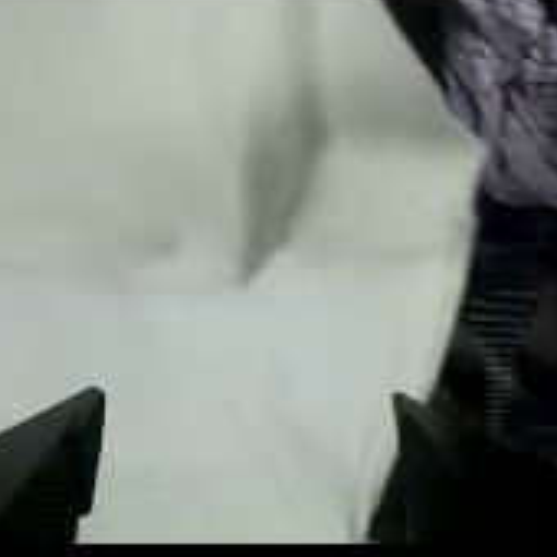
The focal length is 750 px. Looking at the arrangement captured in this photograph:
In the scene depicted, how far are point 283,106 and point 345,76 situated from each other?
0.80 inches

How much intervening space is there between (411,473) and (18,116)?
0.561 ft

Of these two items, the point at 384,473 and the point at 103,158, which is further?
the point at 384,473

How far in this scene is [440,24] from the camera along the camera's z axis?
18.8 centimetres

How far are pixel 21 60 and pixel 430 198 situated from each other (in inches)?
5.13

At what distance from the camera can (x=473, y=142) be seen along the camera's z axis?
0.209 metres

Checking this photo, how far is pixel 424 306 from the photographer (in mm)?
256

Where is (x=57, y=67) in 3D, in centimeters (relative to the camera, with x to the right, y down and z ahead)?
(-6.7, -6.4, 22.6)

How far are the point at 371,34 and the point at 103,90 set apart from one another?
8.3 cm

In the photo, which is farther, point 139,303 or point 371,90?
point 139,303

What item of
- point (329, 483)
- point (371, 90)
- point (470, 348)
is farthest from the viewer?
point (329, 483)

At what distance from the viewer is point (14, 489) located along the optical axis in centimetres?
11.1

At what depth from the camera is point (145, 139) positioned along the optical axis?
0.237 metres

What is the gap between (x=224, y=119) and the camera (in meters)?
0.223

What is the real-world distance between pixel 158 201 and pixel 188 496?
0.632 ft

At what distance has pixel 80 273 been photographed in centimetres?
29.0

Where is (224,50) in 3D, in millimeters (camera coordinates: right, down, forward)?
(-15, -62, 208)

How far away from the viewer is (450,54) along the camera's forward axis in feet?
0.633

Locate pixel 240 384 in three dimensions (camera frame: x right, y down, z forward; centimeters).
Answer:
(-1.6, 4.5, 31.4)

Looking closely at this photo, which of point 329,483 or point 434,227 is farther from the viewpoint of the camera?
point 329,483

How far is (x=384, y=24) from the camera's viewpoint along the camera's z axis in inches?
7.54

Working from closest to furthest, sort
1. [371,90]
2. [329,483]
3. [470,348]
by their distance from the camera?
[371,90]
[470,348]
[329,483]

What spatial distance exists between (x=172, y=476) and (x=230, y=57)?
0.778 feet
